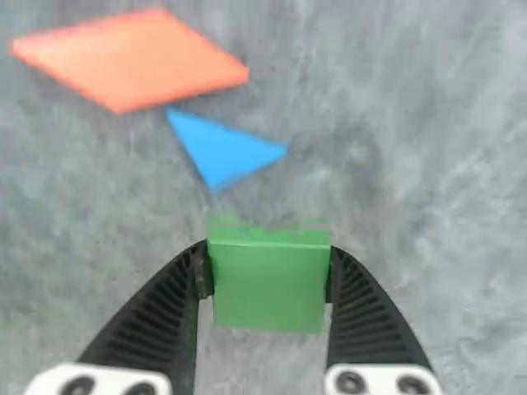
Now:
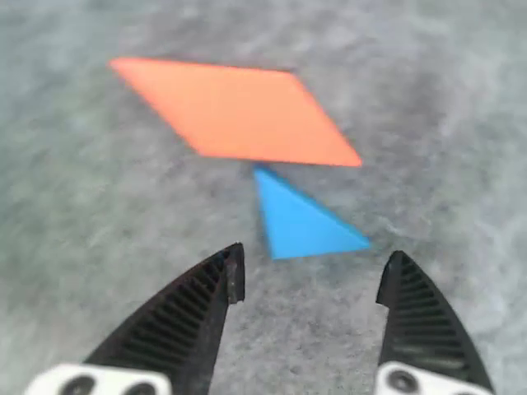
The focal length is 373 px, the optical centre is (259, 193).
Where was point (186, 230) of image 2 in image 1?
[131, 190]
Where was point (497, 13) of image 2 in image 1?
out of view
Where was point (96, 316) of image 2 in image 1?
[85, 296]
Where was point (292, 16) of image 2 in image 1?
out of view
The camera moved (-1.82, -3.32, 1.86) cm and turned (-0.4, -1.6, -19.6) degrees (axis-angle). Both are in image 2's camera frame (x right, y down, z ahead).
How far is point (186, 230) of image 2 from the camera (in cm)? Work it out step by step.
Match in image 1: (131, 190)
Lens distortion: small
With the camera's turn undone = (131, 190) rotated by (0.4, 1.6, 19.6) degrees = (151, 147)
Shift in y = 147 - 230 = -83 px
Pixels from centre = 147 - 193 = -46 px
Depth = (focal length * move down - pixels from centre * move ahead) / shift = (373 * (-3.32) - (-46) * 1.86) / (-83) = (-1238.36 - (-85.56)) / (-83) = -1152.8 / (-83) = 13.9 cm
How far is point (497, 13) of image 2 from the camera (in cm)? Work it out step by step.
Match in image 1: out of view, so can't triangulate
Estimated depth ≈ 11.5 cm
